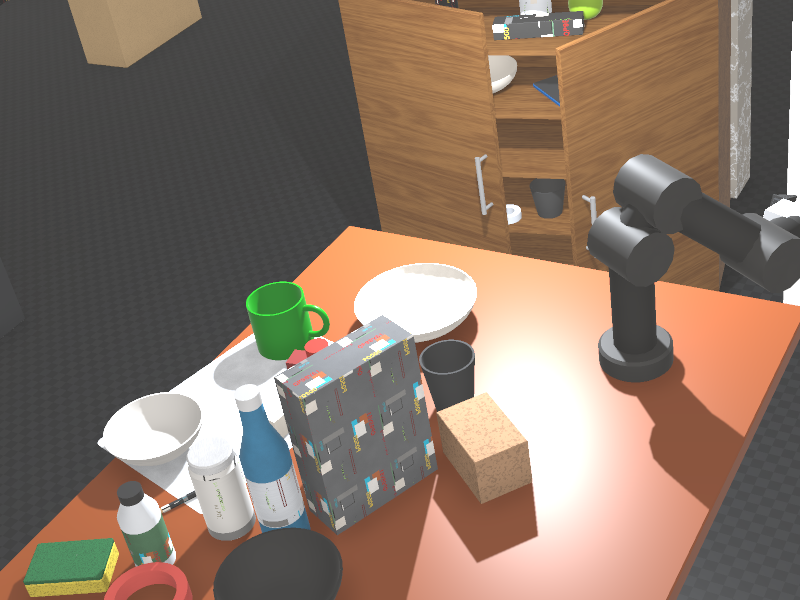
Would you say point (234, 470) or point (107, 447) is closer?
point (234, 470)

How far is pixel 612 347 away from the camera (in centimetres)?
168.2

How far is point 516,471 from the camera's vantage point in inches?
59.77

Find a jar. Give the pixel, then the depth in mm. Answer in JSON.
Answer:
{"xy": [220, 488], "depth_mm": 1480}

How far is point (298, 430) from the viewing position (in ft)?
4.758

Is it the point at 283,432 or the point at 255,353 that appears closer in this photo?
the point at 283,432

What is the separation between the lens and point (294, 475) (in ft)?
4.829

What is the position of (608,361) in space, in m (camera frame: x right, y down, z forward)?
(0.287, 0.085, 1.668)

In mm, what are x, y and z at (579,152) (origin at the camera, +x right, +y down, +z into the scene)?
(362, -297, 2447)

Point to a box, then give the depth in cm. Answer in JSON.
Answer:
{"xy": [358, 422], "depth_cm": 146.0}

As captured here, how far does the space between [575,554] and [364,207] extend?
86.68 inches

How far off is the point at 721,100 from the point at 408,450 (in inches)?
59.47

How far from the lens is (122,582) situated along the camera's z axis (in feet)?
4.831

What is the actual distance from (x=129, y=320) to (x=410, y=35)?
1130 millimetres

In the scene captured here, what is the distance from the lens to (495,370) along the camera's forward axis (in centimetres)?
173.6

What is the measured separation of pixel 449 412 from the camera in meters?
1.566

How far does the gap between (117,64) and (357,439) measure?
3.559m

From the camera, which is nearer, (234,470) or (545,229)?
(234,470)

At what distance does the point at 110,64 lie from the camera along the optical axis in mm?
4718
